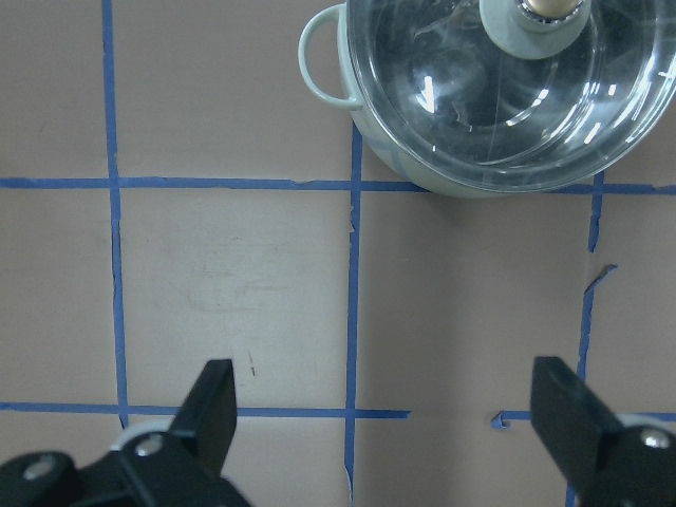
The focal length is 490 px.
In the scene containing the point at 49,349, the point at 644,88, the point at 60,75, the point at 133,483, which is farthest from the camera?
the point at 49,349

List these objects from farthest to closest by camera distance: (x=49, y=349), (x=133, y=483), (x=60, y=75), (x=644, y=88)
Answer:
(x=49, y=349), (x=60, y=75), (x=644, y=88), (x=133, y=483)

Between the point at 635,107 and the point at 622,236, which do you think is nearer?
the point at 635,107

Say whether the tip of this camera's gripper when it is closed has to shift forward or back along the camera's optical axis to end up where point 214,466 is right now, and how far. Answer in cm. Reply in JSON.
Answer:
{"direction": "back", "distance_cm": 3.8}

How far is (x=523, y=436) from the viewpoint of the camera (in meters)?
0.512

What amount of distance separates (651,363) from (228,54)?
20.45 inches

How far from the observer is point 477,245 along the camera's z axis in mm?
487

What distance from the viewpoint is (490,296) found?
1.619 ft

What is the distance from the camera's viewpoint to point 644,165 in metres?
0.478

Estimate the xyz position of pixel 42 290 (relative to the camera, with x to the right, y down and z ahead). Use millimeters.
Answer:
(-303, 39, 492)

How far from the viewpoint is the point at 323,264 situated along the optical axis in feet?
1.606

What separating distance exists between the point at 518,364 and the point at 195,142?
0.389 m

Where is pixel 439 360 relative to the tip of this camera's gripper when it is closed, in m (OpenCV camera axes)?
(0.083, 0.072, 0.343)

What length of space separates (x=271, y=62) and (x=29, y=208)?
0.907ft

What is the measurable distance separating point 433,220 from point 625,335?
229 mm

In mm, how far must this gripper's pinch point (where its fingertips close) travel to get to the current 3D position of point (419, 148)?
214

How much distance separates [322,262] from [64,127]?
0.915 feet

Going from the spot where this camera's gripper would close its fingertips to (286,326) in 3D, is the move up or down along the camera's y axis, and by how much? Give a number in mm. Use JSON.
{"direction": "down", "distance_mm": 37}

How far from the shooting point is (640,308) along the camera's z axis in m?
0.496

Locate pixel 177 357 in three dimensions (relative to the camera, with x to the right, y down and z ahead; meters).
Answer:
(-0.171, 0.107, 0.501)

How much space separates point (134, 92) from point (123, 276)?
0.178 metres

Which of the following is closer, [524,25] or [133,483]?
[133,483]

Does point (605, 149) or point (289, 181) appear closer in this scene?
point (605, 149)

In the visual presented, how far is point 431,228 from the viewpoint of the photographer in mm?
485

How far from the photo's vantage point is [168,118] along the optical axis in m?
0.472

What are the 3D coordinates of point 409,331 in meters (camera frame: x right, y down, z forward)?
(0.063, 0.080, 0.498)

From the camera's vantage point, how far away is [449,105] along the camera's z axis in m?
0.413
